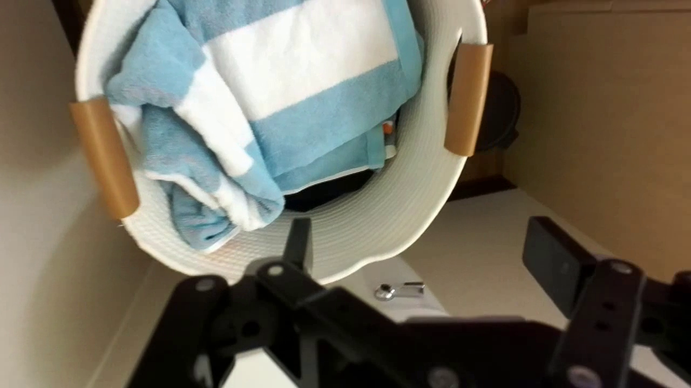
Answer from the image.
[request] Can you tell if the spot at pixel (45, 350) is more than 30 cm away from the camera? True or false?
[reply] True
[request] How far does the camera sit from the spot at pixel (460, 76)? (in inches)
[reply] 16.3 in
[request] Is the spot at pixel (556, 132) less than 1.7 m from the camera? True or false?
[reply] True
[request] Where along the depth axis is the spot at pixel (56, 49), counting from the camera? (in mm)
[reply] 886 mm
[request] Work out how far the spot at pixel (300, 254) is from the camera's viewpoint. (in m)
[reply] 0.129 m
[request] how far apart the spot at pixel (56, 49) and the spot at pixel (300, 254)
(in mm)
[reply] 1048 mm
